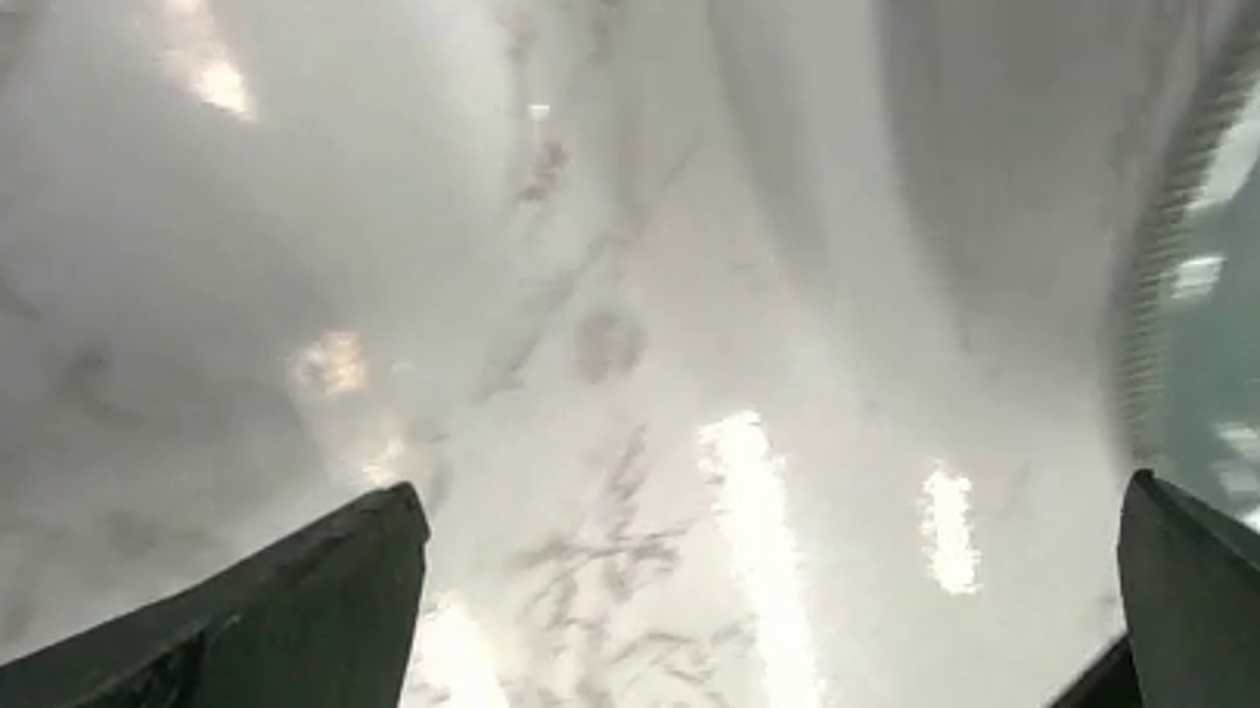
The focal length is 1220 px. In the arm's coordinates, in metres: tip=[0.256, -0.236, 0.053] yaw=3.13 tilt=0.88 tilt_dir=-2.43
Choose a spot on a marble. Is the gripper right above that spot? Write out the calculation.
Marble: pixel (578, 72)
Spot straight below the gripper: (558, 411)
Gap right in the picture ≈ 0.006 m
Gap up in the picture ≈ 0.050 m
Picture right, in the arm's axes = (cos(yaw), sin(yaw)) = (cos(3.13), sin(3.13)) = (-1.000, 0.012)
Picture up, in the arm's axes = (-sin(yaw), cos(yaw)) = (-0.012, -1.000)
Move = gap right × picture right + gap up × picture up = 0.006 × (-1.000, 0.012) + 0.050 × (-0.012, -1.000) = (-0.007, -0.050) m
New position = tip + move = (0.256, -0.236) + (-0.007, -0.050) = (0.249, -0.286) m
Distance to move = √((-0.007)² + (-0.050)²) = 0.050 m
Lined up (within 0.02 m)? 0.050 ≥ 0.02, so no
